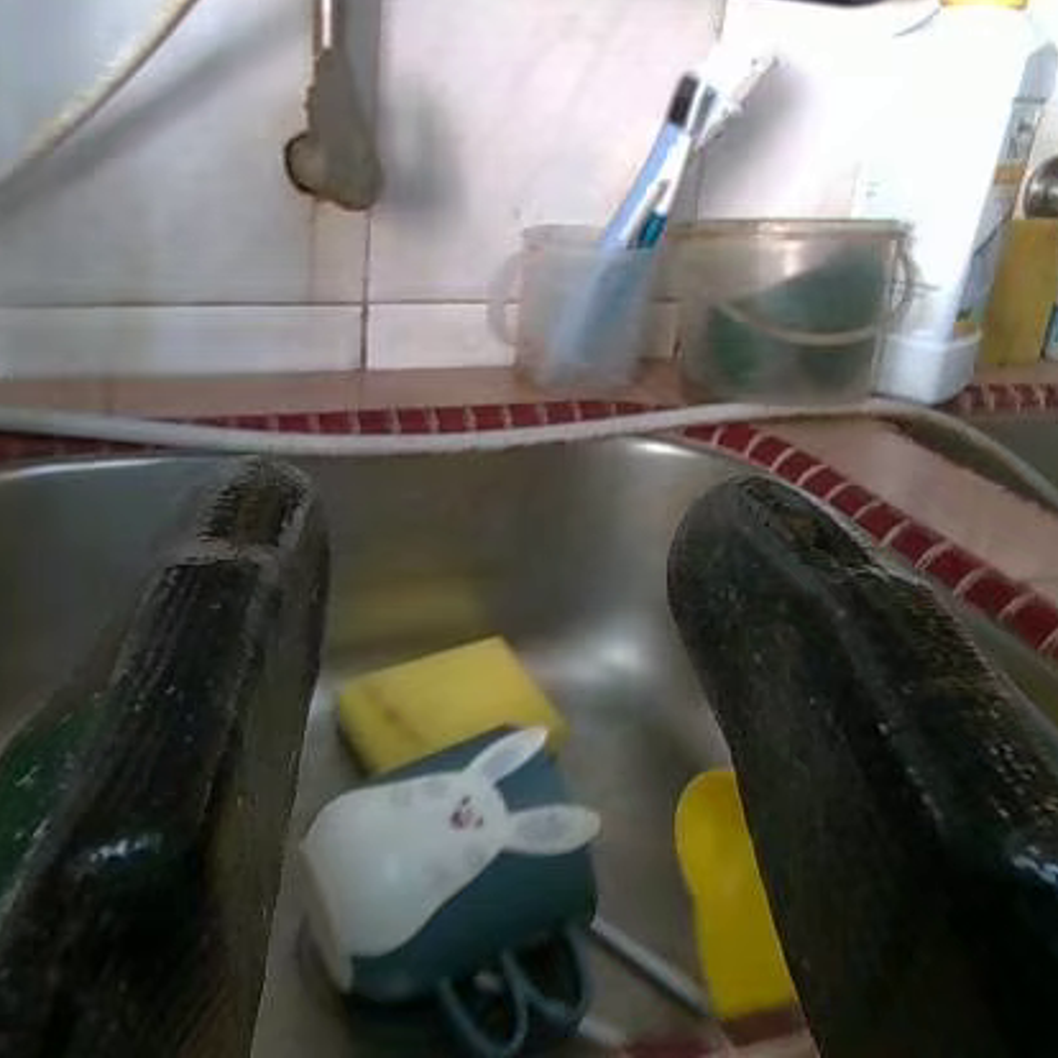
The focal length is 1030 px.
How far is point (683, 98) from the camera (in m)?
0.46
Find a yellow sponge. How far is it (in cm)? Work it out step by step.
Location: (435, 704)
Edges: (338, 722), (543, 690)
Span in pixels = √((543 − 338)² + (722 − 690)²) = 207 px
Physical span ≈ 9.9 cm
Depth = focal length × physical span / span in pixels = 1030 × 9.9 / 207 = 49.3 cm
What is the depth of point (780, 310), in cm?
48.8
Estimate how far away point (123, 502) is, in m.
0.44
